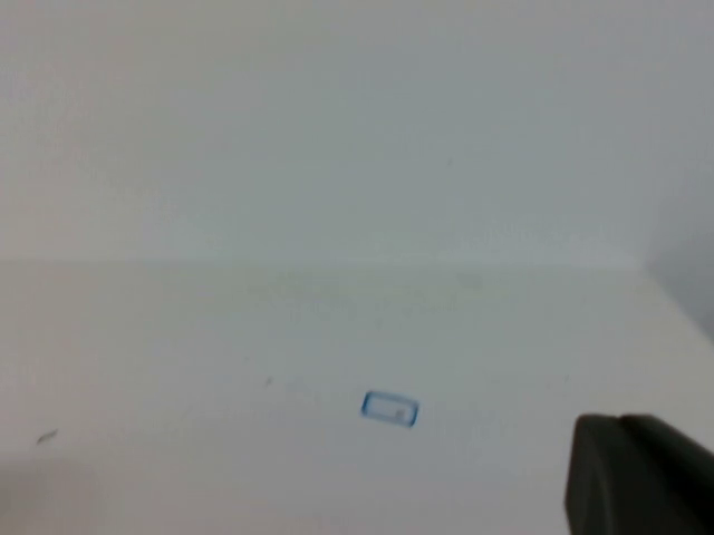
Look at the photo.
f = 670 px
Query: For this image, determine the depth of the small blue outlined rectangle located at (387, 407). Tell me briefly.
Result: Somewhere near 18.6 inches.
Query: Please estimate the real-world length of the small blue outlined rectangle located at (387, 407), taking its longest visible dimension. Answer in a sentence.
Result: It comes to about 1.5 inches.
